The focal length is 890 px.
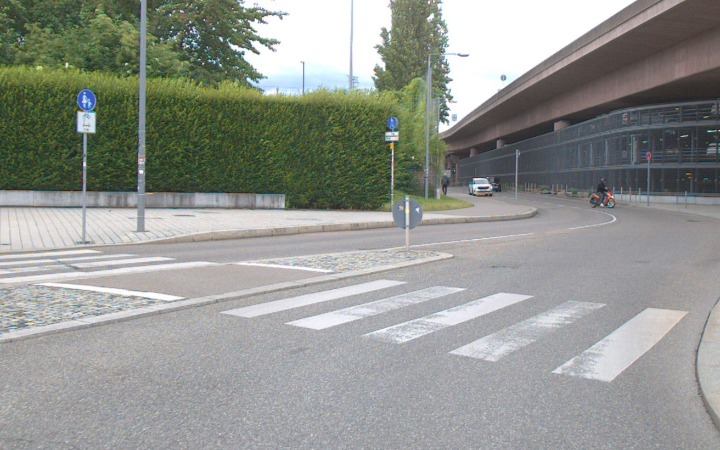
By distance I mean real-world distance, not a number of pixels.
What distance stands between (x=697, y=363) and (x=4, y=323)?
647 cm

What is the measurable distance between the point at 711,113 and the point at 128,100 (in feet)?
138

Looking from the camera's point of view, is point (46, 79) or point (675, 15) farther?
point (675, 15)

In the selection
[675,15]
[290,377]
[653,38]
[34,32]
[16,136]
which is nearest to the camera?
[290,377]

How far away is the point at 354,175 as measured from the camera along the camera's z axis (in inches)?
1238

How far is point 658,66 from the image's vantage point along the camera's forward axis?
203 feet

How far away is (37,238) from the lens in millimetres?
18288

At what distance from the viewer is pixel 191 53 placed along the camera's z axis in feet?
119

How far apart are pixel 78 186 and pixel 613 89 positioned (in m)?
55.2

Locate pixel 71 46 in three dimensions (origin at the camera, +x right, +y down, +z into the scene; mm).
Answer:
(-9984, -5865, 30188)

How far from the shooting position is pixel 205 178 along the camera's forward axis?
96.3 ft

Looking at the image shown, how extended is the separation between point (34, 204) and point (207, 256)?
13.2 metres

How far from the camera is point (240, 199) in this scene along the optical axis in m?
29.5

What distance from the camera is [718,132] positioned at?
187 ft

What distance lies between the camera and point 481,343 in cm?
832

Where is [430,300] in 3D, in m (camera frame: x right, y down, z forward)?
(0.86, 0.88, 10.95)

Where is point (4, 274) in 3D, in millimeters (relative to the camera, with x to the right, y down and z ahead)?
(-5173, 694, 12805)

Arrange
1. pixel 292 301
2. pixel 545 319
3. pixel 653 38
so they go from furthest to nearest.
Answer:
1. pixel 653 38
2. pixel 292 301
3. pixel 545 319

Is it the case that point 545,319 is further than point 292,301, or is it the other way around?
point 292,301

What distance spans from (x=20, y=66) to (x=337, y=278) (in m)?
20.9

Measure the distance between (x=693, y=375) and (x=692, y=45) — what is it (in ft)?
175

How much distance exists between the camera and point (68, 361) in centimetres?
722

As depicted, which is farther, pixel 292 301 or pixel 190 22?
pixel 190 22
